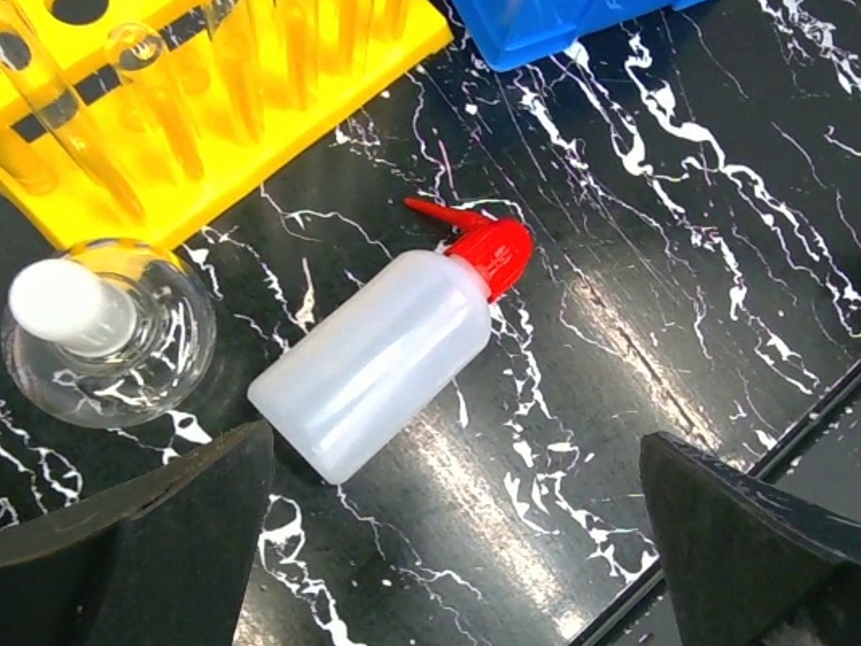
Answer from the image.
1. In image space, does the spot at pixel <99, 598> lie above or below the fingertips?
below
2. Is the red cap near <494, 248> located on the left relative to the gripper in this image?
no
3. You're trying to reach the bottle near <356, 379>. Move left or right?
left
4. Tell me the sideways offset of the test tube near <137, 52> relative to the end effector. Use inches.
left 4.4in
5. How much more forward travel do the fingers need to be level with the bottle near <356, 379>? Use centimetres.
about 8.0cm
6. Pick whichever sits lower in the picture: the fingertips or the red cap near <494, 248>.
the fingertips
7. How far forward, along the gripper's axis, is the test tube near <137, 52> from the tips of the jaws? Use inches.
about 5.4in
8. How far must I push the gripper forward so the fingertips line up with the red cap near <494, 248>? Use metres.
about 0.148m
